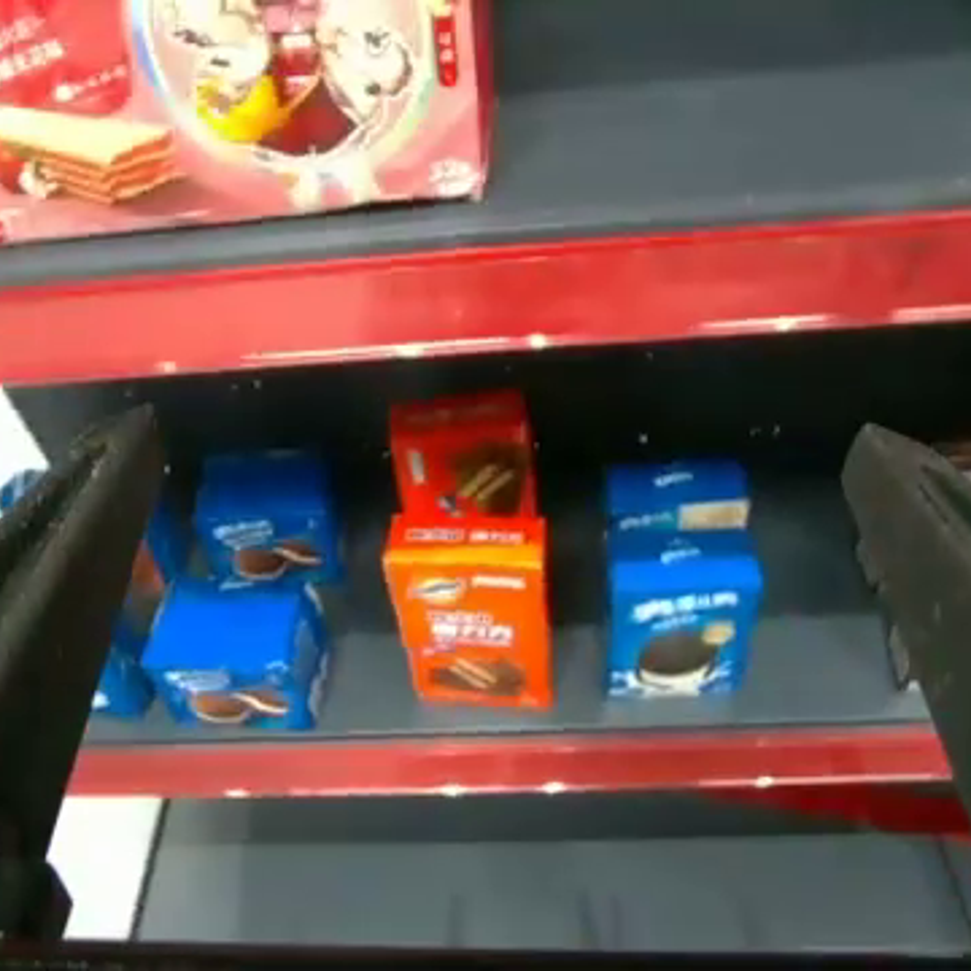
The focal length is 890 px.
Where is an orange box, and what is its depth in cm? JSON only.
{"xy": [467, 583], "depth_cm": 57.8}
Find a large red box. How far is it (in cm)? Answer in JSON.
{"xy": [114, 117], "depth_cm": 34.0}
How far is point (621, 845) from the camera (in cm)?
101.1
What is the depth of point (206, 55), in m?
0.323
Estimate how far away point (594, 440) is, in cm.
85.0
